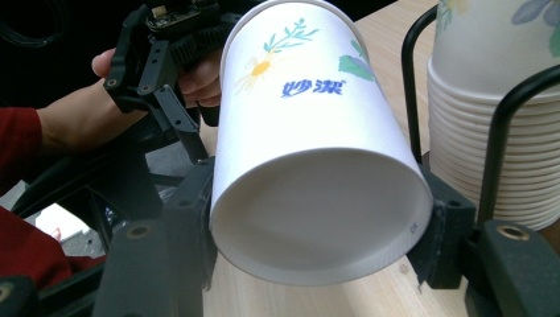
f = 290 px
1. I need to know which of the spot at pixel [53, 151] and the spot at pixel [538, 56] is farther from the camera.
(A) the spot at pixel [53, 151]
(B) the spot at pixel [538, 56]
A
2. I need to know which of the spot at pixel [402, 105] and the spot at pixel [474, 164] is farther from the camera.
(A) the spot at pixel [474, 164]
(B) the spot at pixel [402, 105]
B
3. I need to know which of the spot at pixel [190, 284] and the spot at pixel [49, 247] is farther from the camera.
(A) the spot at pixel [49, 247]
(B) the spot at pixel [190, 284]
A
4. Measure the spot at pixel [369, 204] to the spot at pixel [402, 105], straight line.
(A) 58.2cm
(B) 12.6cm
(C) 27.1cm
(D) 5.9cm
C
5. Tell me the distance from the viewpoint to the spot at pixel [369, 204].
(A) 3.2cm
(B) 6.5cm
B
